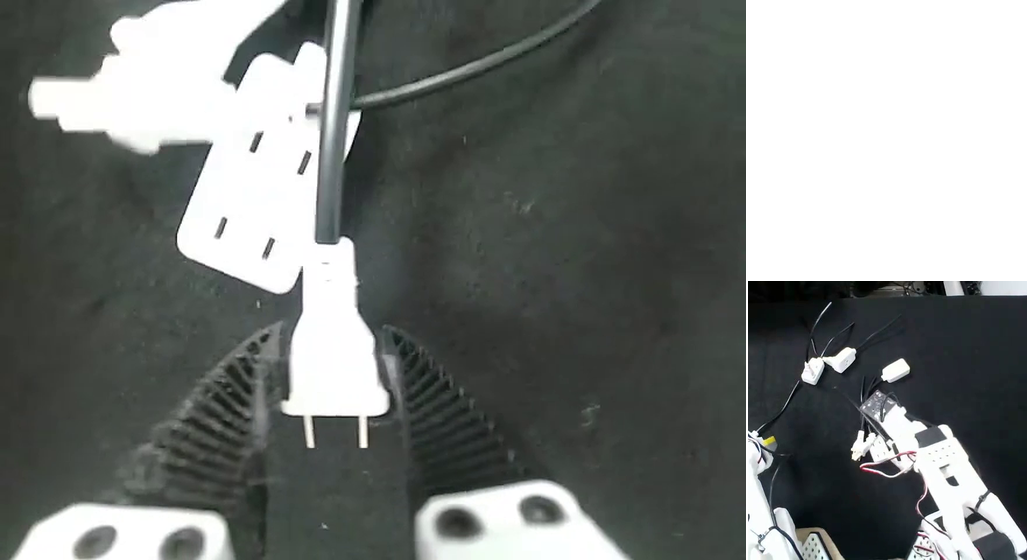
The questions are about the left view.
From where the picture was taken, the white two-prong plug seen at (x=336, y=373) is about 11.1 centimetres away.
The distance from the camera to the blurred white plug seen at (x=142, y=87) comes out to 11.2 centimetres.
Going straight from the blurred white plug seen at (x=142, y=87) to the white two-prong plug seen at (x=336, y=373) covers 7.3 centimetres.
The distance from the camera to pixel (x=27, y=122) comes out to 13.1 centimetres.
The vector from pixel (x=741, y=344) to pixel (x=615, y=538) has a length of 7.7 centimetres.
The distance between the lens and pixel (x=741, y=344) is 16.6 centimetres.
